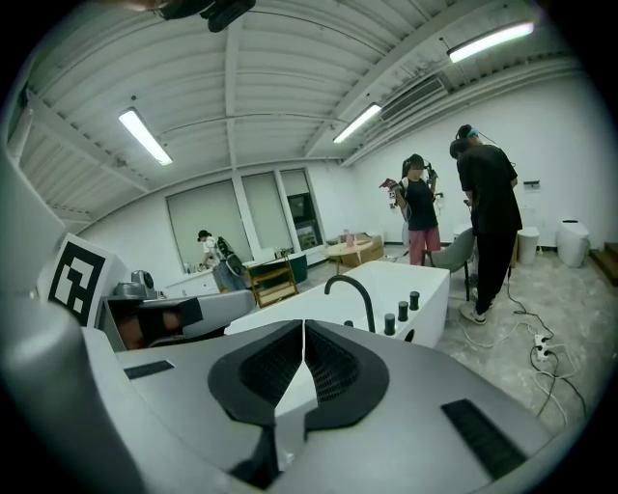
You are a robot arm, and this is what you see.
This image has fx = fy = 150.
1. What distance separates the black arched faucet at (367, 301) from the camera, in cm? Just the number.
45.4
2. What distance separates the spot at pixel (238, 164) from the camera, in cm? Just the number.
261.6
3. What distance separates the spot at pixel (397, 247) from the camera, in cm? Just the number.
313.3
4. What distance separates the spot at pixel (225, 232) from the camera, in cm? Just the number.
286.8
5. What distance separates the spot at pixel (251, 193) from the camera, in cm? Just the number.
301.8
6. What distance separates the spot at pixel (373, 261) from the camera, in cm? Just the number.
135.2
